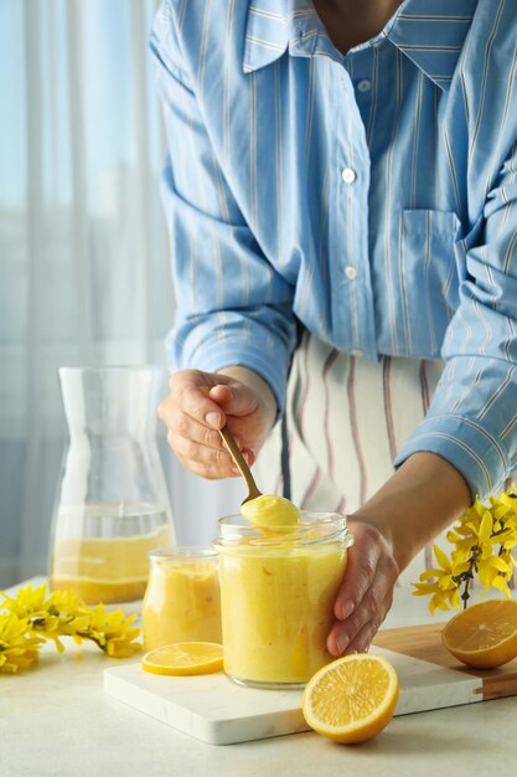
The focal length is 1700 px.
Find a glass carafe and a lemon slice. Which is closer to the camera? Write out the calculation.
Glass carafe: at (109, 484), depth ~ 148.3 cm
Lemon slice: at (351, 698), depth ~ 107.5 cm
Depths: 107.5 < 148.3
Answer: lemon slice
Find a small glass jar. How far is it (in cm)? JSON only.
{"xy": [279, 597], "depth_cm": 113.6}
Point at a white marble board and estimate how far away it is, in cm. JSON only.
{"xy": [268, 706], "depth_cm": 109.6}
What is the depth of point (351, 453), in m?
1.709
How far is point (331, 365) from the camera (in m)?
1.706
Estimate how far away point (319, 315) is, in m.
1.641
